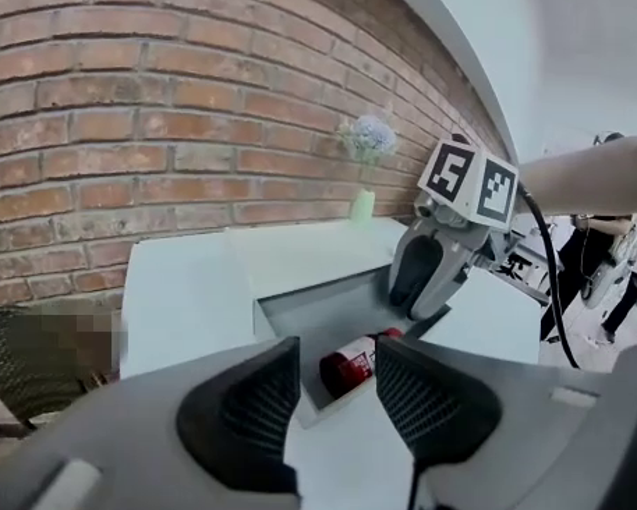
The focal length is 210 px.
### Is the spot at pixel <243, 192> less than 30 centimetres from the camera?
no

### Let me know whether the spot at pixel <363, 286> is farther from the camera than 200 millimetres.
yes

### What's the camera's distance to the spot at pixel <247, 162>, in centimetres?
40.9

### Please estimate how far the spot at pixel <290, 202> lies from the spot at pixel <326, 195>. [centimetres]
11.4

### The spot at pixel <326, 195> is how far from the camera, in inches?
22.7

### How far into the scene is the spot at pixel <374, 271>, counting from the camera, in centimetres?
33.2

